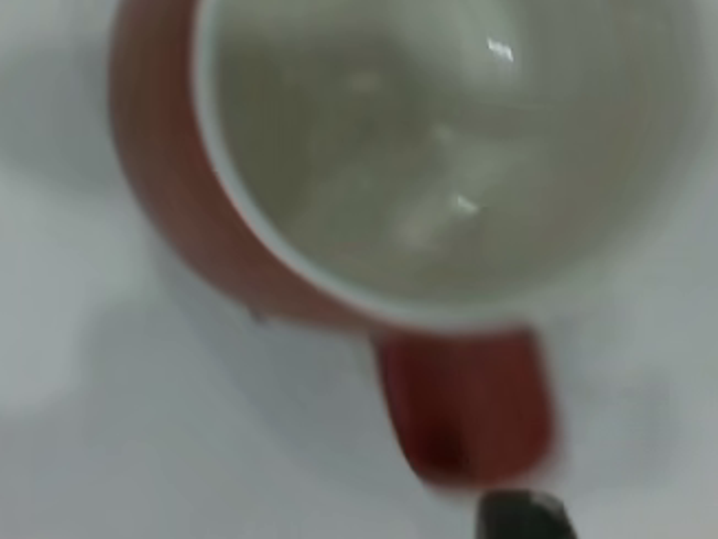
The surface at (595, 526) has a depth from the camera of 11.2 inches.
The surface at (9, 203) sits 9.9 inches from the camera.
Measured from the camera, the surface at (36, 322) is 10.0 inches away.
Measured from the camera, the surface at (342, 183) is 10.3 inches away.
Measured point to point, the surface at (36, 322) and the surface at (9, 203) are 0.9 inches apart.
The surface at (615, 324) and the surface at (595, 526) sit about 1.7 inches from each other.
